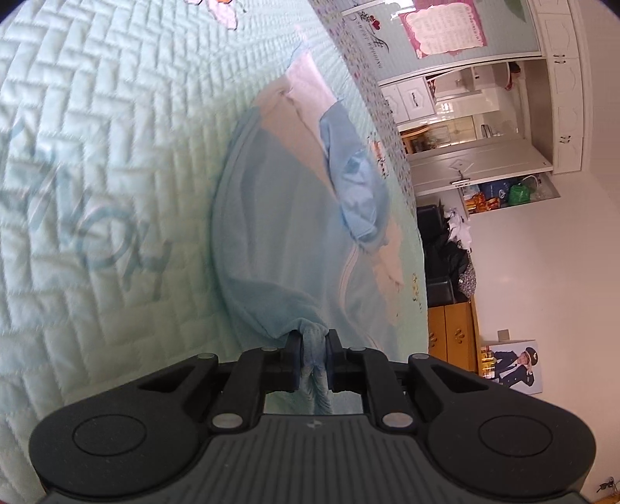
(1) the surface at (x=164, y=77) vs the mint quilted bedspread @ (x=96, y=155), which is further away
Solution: The surface at (x=164, y=77).
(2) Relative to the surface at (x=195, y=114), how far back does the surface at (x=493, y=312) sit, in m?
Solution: 1.707 m.
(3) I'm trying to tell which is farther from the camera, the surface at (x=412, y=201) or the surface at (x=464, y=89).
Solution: The surface at (x=464, y=89).
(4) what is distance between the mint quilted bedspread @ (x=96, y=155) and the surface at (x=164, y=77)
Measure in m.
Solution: 0.086 m.
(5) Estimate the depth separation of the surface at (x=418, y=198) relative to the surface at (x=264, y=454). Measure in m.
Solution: 2.567 m.
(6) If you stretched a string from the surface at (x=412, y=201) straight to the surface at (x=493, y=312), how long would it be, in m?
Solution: 1.291 m.
